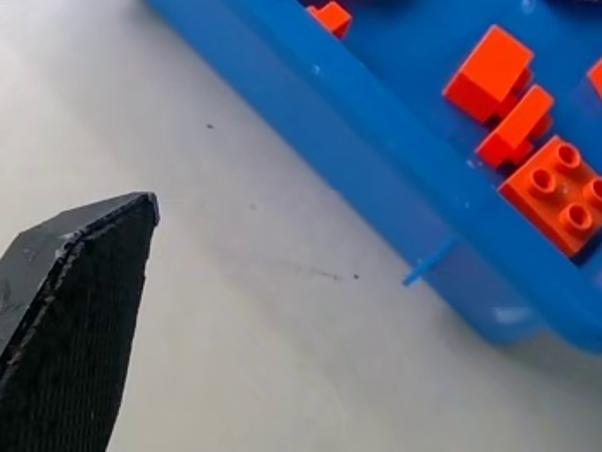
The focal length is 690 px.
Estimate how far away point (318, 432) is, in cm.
17.0
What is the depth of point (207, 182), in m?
0.199
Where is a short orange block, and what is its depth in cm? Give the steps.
Location: (554, 188)
Edges: (529, 161), (598, 229)
Size in pixels = √((598 - 529)² + (229 - 161)²) = 97 px
True size ≈ 2.9 cm
Distance = focal length × true size / size in pixels = 690 × 2.9 / 97 = 20.6 cm
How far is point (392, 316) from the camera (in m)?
0.194
